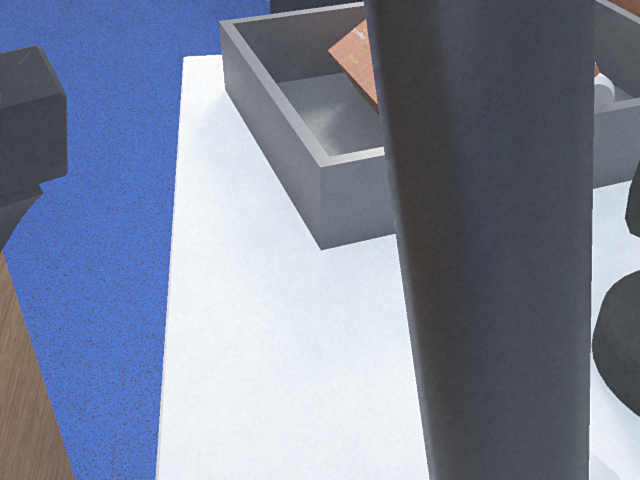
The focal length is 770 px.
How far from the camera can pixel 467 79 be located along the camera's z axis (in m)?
0.154

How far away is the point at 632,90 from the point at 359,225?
1.248 feet

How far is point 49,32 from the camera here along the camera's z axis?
11.131ft

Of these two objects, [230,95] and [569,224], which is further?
[230,95]

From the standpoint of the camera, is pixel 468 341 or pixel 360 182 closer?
pixel 468 341

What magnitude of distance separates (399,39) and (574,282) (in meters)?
0.073

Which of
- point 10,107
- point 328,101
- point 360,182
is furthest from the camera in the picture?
point 328,101

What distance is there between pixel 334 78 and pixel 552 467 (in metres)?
0.668

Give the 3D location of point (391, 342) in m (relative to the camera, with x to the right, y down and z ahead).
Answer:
(0.048, 0.068, 0.514)

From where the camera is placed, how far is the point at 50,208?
229.3 cm

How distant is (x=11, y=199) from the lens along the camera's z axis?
0.354 m

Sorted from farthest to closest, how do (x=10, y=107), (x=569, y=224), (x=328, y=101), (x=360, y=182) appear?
(x=328, y=101), (x=360, y=182), (x=10, y=107), (x=569, y=224)

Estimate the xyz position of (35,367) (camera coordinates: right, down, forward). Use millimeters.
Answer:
(-424, 190, 1148)

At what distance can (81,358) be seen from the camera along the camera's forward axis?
1.796 meters

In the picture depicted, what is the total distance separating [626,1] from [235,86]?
5.777 feet

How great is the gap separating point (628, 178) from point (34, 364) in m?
0.872

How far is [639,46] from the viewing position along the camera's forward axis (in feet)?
2.525

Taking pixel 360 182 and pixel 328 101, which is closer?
pixel 360 182

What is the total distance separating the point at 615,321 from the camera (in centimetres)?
47.8

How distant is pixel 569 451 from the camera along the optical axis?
0.695 feet

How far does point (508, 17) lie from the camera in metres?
0.147

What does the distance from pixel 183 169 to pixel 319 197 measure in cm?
17.7

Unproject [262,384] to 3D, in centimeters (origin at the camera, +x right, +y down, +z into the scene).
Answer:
(-3.6, 9.1, 48.4)
